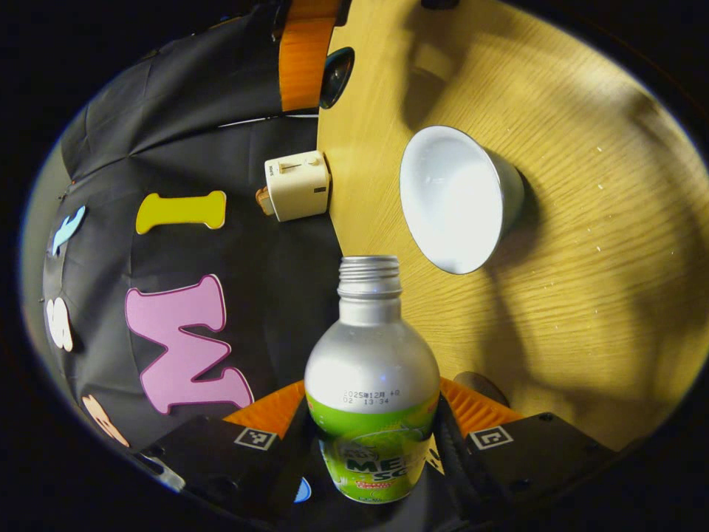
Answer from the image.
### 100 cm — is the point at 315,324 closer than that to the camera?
Yes.

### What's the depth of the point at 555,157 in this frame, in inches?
3.5 in or so.

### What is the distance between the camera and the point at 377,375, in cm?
It's roughly 8.1 cm from the lens.

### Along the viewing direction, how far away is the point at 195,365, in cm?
Estimated at 39.9 cm.

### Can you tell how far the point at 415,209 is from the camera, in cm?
About 18.6 cm.

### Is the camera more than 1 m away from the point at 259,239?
No.

